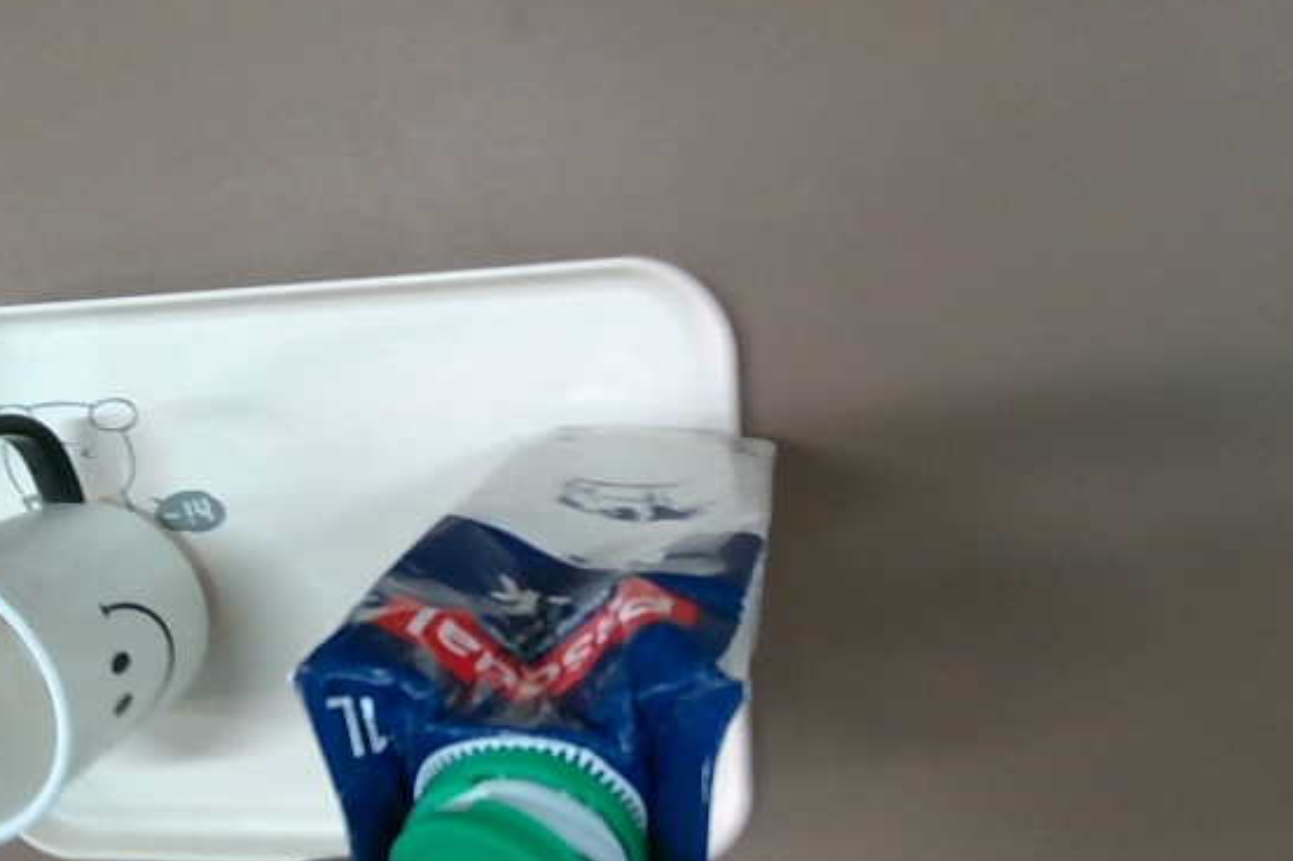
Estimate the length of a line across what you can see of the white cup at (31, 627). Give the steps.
Real size: about 13.3 cm
Endpoints: (31, 419), (31, 824)
Size in pixels = 824 - 419 = 405 px
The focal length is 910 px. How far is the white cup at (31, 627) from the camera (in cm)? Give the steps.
Distance from the camera = focal length * real size / size in pixels = 910 * 13.3 / 405 = 29.9 cm
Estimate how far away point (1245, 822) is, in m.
0.312
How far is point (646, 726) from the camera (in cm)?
12.1
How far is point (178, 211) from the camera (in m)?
0.312
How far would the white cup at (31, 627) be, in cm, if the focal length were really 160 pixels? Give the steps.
Distance from the camera = focal length * real size / size in pixels = 160 * 13.3 / 405 = 5.3 cm
